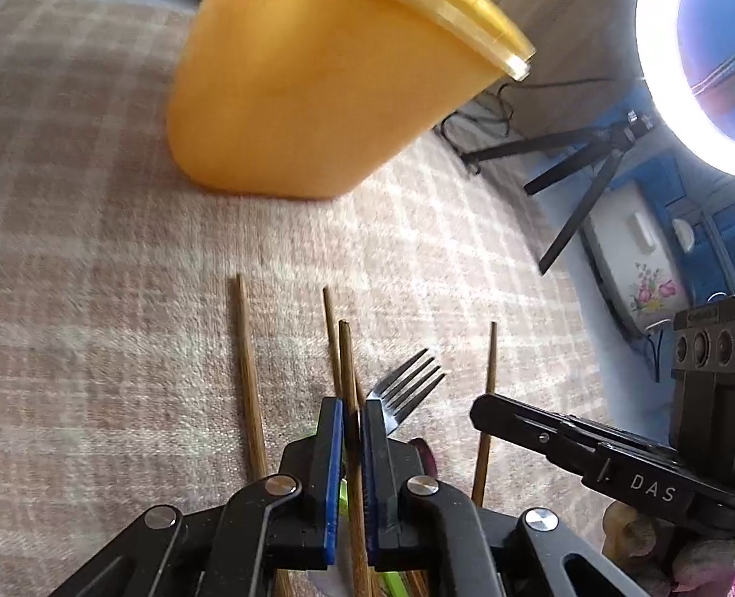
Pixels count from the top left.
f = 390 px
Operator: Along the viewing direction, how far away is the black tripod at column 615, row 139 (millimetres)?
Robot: 306 mm
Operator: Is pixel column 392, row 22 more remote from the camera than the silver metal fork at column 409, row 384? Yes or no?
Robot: no
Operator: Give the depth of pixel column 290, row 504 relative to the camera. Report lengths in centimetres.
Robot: 7.2 cm
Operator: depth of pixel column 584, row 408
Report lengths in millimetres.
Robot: 347 mm
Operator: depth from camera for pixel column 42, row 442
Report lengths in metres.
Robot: 0.092 m
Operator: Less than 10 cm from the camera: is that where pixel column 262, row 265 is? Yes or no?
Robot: no
